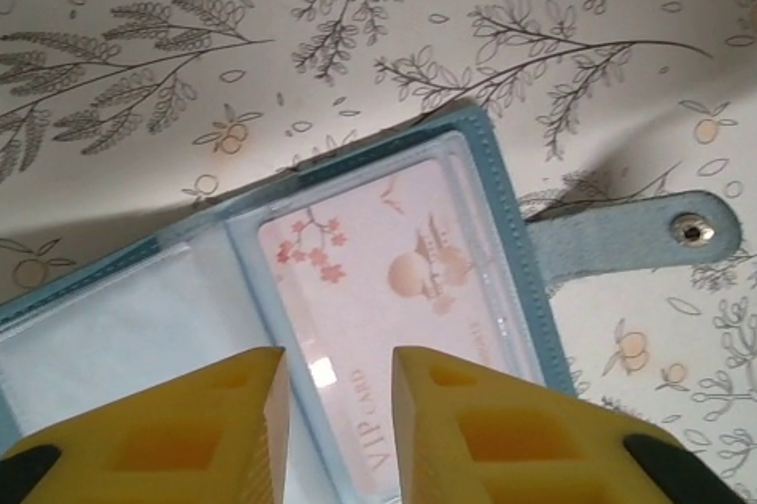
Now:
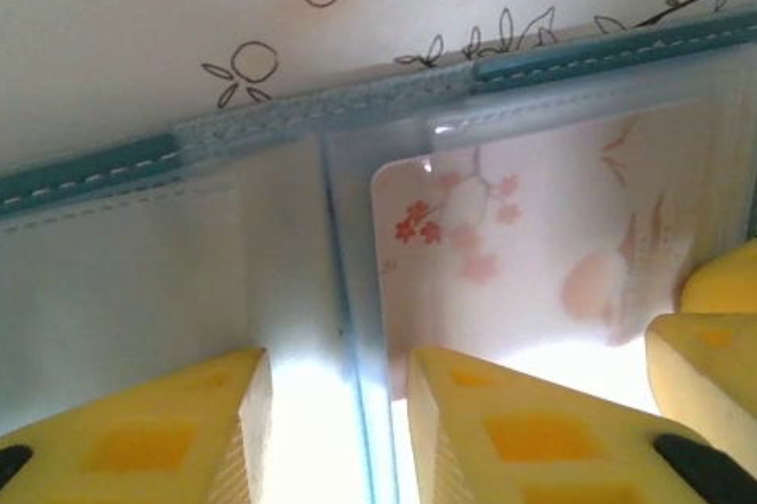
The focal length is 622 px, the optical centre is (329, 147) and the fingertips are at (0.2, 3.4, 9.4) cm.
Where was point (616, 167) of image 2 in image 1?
[394, 205]
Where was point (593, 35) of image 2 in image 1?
[379, 139]
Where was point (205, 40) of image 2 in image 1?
[180, 179]
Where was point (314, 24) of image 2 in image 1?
[231, 161]
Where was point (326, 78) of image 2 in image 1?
[242, 187]
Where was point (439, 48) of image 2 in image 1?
[298, 160]
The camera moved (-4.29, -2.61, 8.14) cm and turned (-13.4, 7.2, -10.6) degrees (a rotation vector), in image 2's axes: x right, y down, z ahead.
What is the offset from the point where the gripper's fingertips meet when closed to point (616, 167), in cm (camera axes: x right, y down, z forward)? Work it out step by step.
In image 1: (394, 205)
Lens distortion: small
Without the rotation = (394, 205) rotated by (13.4, -7.2, 10.6) degrees = (318, 63)
Disparity in x = 318 − 616 = -298 px
Pixels from centre = 318 − 329 = -11 px
Depth = (focal length × move right − pixels from centre × move ahead) ÷ disparity = (622 × (-4.29) − (-11) × 8.14) ÷ (-298) = (-2668.38 − (-89.54)) ÷ (-298) = -2578.84 ÷ (-298) = 8.7 cm
Right of the camera = (x − centre x) × depth ÷ focal length = (616 − 329) × 8.7 ÷ 622 = 4.0 cm
Down from the camera = (y − centre y) × depth ÷ focal length = (167 − 147) × 8.7 ÷ 622 = 0.3 cm
From the fingertips = (right, down, depth) − fingertips = (4.0, 0.3, 8.7) − (0.2, 3.4, 9.4) = (3.8, -3.1, -0.7) cm
Is that point where the fingertips would close? no
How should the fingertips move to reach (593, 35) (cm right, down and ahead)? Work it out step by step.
In image 1: (379, 139)
Lens distortion: small
Without the rotation = (379, 139) rotated by (13.4, -7.2, 10.6) degrees = (316, -6)
Disparity in x = 316 − 593 = -277 px
Pixels from centre = 316 − 329 = -13 px
Depth = (focal length × move right − pixels from centre × move ahead) ÷ disparity = (622 × (-4.29) − (-13) × 8.14) ÷ (-277) = (-2668.38 − (-105.82)) ÷ (-277) = -2562.56 ÷ (-277) = 9.3 cm
Right of the camera = (x − centre x) × depth ÷ focal length = (593 − 329) × 9.3 ÷ 622 = 3.9 cm
Down from the camera = (y − centre y) × depth ÷ focal length = (35 − 147) × 9.3 ÷ 622 = -1.7 cm
From the fingertips = (right, down, depth) − fingertips = (3.9, -1.7, 9.3) − (0.2, 3.4, 9.4) = (3.7, -5.1, -0.1) cm
Is that point where the fingertips would close? no
